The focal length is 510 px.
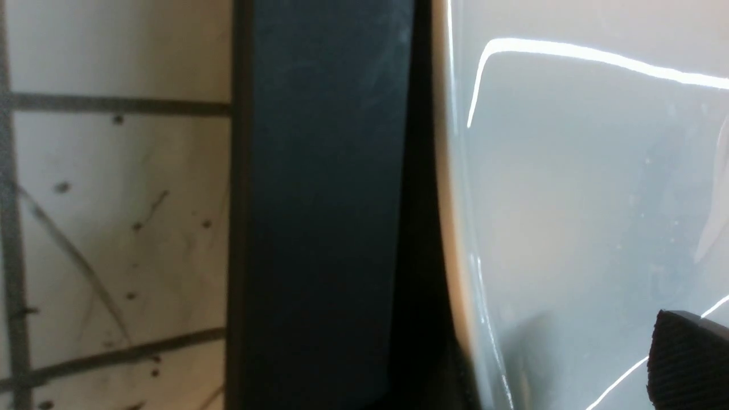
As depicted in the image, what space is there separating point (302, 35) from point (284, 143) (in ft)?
0.044

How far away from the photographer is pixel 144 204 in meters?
0.078

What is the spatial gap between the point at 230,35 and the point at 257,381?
5.3 cm

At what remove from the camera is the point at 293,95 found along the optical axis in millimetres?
63

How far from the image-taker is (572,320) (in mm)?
151

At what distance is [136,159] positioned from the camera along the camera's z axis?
7.6 cm

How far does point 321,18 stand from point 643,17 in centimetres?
12.7

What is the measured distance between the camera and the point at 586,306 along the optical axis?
154mm

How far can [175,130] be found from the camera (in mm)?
79

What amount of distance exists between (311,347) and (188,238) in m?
0.029

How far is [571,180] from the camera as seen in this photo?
0.464ft

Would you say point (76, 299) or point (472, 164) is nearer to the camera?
point (76, 299)

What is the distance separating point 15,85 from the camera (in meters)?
0.066

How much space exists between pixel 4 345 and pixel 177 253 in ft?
0.084

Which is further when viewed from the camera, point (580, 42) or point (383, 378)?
point (580, 42)

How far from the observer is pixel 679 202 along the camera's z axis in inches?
6.90

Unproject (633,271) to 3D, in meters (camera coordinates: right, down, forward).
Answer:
(0.085, 0.019, 0.165)

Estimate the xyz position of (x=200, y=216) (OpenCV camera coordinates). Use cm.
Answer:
(-2.7, 0.1, 8.4)

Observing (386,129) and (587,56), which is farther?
(587,56)

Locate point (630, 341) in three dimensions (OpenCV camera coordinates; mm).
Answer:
(86, 42, 168)

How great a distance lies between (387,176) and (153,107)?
0.036m
